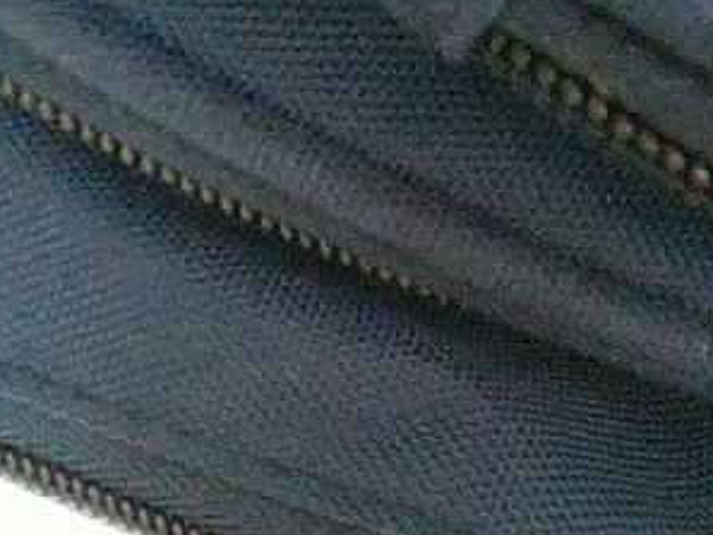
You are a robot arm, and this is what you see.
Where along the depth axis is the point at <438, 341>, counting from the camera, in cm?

7

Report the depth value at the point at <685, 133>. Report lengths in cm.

5

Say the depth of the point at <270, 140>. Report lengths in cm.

6

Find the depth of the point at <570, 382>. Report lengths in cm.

7

